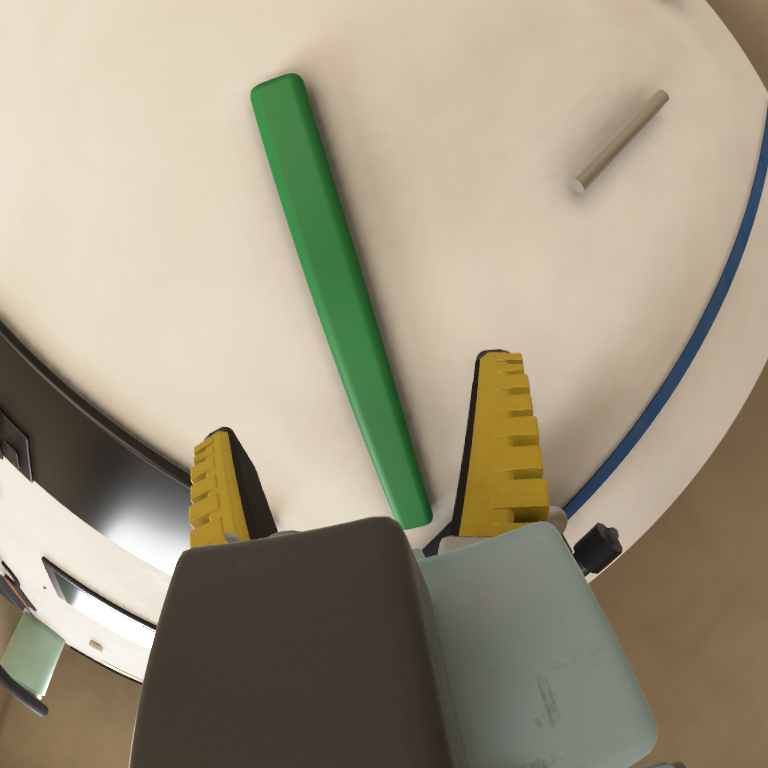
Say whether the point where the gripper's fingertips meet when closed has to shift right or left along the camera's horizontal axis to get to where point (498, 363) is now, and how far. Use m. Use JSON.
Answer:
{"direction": "right", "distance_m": 0.055}

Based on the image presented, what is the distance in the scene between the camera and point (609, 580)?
1301 mm

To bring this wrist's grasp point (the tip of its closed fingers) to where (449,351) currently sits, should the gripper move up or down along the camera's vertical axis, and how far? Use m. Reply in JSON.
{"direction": "up", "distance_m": 0.036}

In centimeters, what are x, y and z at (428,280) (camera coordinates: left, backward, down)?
(-2.8, -19.9, -6.4)

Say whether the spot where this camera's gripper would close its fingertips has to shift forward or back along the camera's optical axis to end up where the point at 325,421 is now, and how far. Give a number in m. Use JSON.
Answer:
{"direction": "forward", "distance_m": 0.096}

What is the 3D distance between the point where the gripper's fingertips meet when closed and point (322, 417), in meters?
0.100

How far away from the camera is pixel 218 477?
102 mm

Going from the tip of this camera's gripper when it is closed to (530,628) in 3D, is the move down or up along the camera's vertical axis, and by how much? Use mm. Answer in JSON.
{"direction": "down", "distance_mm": 19}

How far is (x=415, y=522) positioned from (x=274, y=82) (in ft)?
1.085

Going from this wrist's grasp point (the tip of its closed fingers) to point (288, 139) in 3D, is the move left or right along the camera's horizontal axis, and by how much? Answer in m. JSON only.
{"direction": "left", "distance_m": 0.040}

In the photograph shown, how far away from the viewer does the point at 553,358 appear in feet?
0.746

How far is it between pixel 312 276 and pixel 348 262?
2.2 centimetres

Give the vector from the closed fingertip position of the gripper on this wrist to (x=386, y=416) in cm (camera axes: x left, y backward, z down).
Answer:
(-1.3, -7.6, 0.7)

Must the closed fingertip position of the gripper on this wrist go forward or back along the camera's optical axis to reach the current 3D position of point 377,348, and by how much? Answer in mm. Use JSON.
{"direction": "forward", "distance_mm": 57}

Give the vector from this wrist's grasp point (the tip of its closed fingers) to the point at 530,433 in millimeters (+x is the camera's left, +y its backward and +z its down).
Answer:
(-51, 59, -1)

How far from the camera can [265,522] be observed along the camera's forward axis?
0.098 meters

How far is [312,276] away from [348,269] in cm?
2.1

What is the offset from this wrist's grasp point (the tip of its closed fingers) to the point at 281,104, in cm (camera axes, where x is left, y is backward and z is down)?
(4.5, 1.0, -16.8)

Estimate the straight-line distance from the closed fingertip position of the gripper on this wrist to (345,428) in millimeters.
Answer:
103

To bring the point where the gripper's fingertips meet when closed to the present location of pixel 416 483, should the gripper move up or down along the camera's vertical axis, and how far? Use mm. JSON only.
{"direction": "down", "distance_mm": 62}
